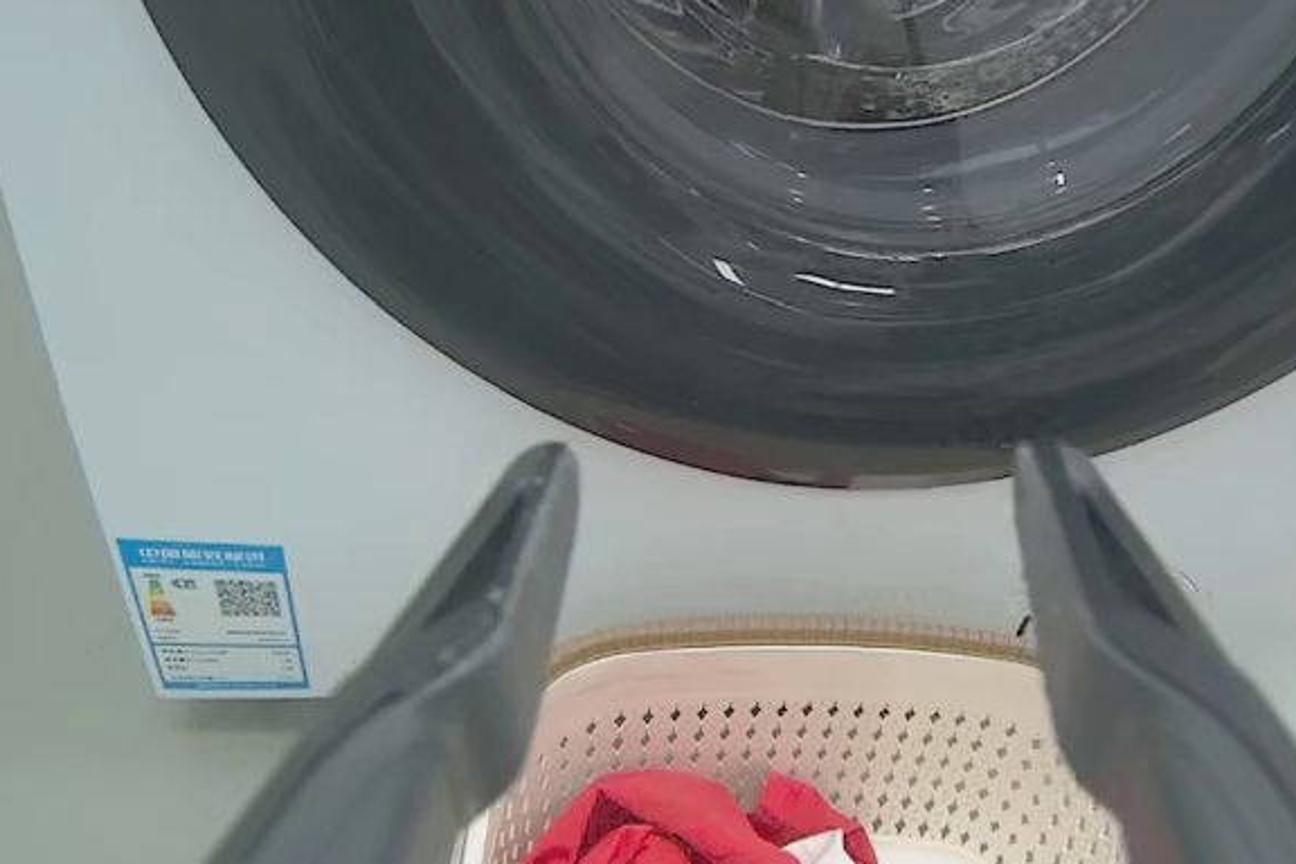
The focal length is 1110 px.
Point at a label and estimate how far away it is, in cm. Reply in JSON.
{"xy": [212, 599], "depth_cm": 50.6}
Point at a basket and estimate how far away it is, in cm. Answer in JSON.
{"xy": [892, 712], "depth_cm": 52.8}
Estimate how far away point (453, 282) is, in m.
0.381
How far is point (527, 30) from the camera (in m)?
0.358
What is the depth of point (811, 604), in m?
0.548
